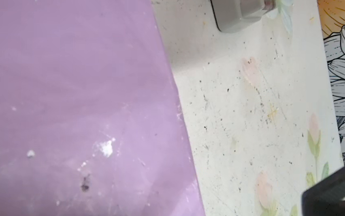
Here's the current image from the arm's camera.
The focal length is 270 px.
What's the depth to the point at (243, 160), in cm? 29.7 cm
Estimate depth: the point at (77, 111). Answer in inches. 3.2 in
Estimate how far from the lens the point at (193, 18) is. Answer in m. 0.261 m
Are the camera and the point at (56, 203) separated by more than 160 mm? nope
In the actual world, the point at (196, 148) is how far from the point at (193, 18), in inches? 4.4 in
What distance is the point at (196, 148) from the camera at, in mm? 243 mm
